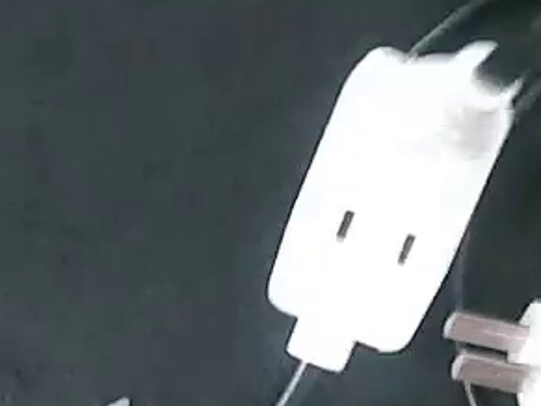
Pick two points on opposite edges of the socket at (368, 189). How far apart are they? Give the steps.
Actual size ≈ 3.0 cm
Edge pixels: (310, 164), (464, 231)
Apparent size = √((464 − 310)² + (231 − 164)²) = 168 px
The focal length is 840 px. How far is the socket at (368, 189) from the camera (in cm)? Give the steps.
Distance from the camera = focal length × actual size / apparent size = 840 × 3.0 / 168 = 15.0 cm
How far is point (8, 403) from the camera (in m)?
0.183
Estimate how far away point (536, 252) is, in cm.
17.2
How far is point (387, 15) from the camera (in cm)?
17.2
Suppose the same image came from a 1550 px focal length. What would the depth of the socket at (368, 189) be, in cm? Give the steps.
Distance from the camera = focal length × actual size / apparent size = 1550 × 3.0 / 168 = 27.7 cm
